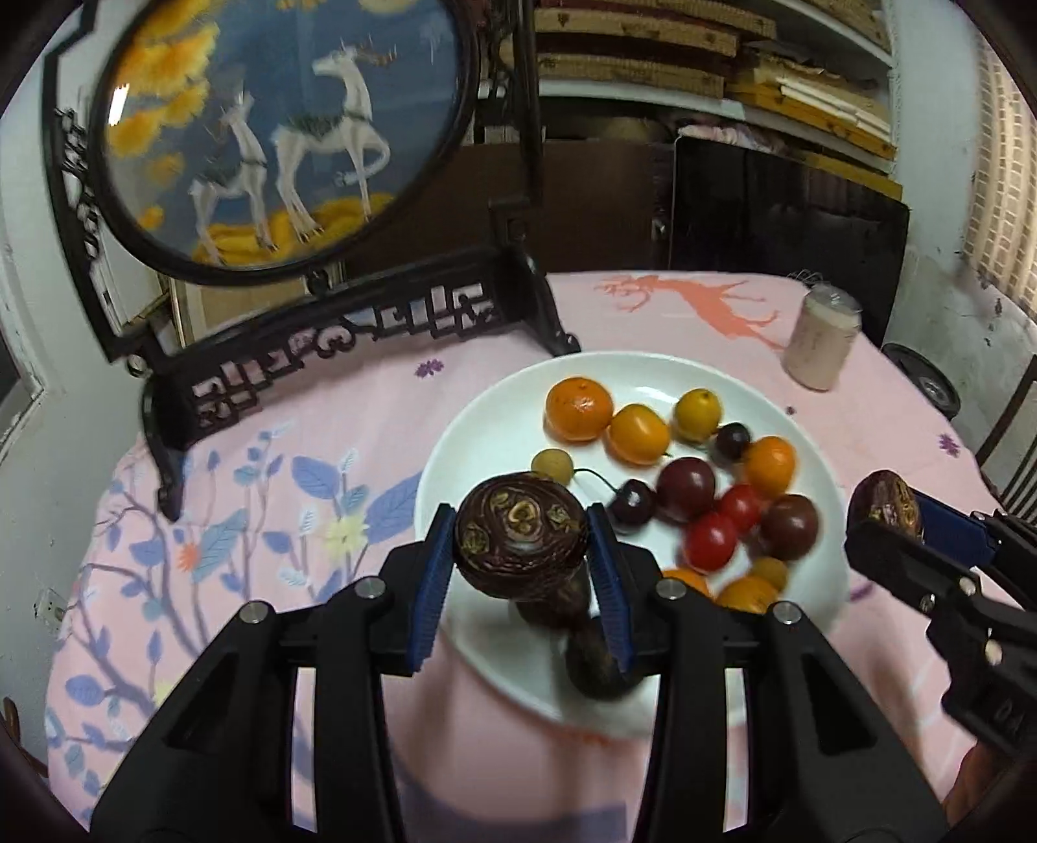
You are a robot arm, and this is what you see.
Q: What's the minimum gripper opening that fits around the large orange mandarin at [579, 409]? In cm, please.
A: Probably around 4.6cm.
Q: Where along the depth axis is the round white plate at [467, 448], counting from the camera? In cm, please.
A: About 24.2cm from the camera.
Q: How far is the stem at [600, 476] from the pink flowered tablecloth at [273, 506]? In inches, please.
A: Straight line: 8.8in.
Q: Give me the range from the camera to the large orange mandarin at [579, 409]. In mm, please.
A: 251mm.
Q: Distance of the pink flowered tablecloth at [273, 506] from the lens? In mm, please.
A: About 234mm from the camera.
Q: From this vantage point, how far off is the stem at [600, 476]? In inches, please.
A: That's 9.6in.
